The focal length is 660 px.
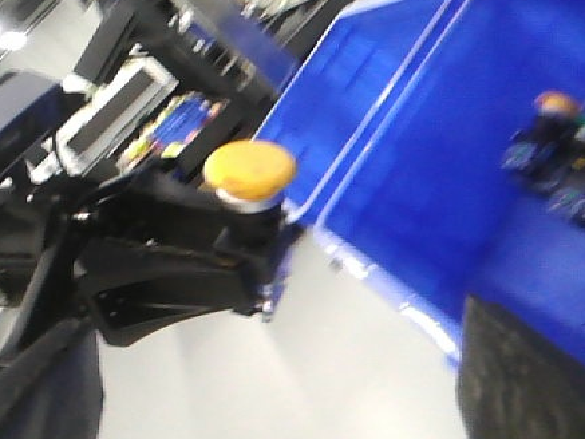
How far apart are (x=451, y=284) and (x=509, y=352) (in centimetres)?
56.9

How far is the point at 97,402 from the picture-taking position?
114mm

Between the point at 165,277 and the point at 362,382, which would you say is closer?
the point at 165,277

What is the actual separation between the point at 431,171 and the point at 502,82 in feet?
0.36

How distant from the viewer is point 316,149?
1.05m

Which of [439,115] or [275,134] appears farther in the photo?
[275,134]

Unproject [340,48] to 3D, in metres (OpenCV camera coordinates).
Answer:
(0.076, -0.268, 1.027)

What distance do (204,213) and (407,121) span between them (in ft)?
1.13

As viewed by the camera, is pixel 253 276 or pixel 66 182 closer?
pixel 253 276

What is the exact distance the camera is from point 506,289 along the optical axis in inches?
23.58

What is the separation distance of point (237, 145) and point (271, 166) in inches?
0.80

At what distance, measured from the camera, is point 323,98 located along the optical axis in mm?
1034

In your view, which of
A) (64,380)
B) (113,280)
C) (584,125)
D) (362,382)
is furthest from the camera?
(362,382)

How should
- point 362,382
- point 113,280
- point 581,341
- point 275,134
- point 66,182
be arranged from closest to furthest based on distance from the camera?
point 113,280, point 66,182, point 581,341, point 275,134, point 362,382

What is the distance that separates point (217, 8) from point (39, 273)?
80.0cm

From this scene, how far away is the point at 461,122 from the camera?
63.2cm

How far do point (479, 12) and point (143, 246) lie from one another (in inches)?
17.85

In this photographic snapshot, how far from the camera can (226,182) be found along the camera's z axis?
0.874 ft

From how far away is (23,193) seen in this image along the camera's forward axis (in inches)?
12.66

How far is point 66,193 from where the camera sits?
0.31 m

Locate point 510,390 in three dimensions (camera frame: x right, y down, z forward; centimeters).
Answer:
(3.1, 2.4, 9.8)

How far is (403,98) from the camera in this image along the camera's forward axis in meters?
0.61

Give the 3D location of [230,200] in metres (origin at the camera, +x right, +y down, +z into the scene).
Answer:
(-0.026, -0.008, 0.272)
